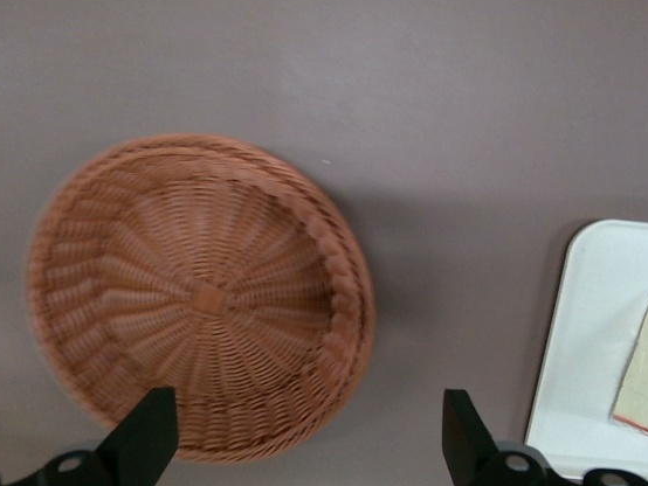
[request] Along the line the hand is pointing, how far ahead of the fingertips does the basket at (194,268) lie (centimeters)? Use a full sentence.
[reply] Moving straight along its axis, the tool tip reaches the level of the basket at (194,268) after 25.2 centimeters.
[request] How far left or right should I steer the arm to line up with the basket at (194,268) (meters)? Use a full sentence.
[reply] The left-right offset of the basket at (194,268) with respect to the end effector is 0.125 meters to the left.
